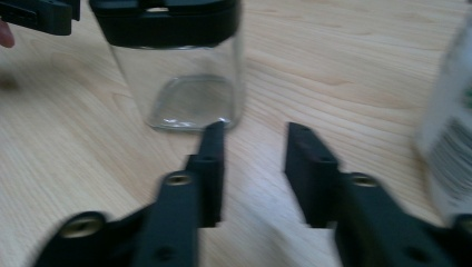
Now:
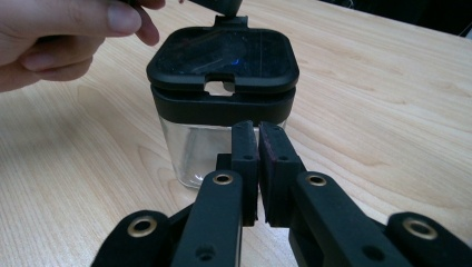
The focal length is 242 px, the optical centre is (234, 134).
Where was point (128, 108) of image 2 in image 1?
[102, 65]
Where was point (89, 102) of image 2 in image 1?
[63, 65]
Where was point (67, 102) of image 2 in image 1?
[41, 68]
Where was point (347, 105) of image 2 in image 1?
[314, 40]
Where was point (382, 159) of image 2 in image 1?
[345, 79]
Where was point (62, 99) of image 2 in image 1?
[37, 65]
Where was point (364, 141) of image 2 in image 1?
[329, 67]
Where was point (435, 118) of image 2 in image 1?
[398, 42]
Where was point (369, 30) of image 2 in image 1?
out of view
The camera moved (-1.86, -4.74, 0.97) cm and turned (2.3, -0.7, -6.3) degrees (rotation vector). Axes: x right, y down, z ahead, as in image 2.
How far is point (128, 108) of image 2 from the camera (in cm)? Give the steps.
Match in image 1: (102, 65)
Lens distortion: small
Corrected for the turn = (102, 65) rotated by (-2.3, 0.7, 6.3) degrees = (115, 62)
Disparity in y = 62 - 108 = -46 px
Pixels from centre = 62 - 134 = -72 px
Depth = (focal length * move down - pixels from centre * move ahead) / disparity = (242 * (-4.74) - (-72) * 0.97) / (-46) = (-1147.08 - (-69.84)) / (-46) = -1077.24 / (-46) = 23.4 cm
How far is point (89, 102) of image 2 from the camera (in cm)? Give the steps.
Match in image 1: (63, 65)
Lens distortion: small
Corrected for the turn = (63, 65) rotated by (-2.3, 0.7, 6.3) degrees = (77, 58)
Disparity in y = 58 - 102 = -44 px
Pixels from centre = 58 - 134 = -76 px
Depth = (focal length * move down - pixels from centre * move ahead) / disparity = (242 * (-4.74) - (-76) * 0.97) / (-44) = (-1147.08 - (-73.72)) / (-44) = -1073.36 / (-44) = 24.4 cm
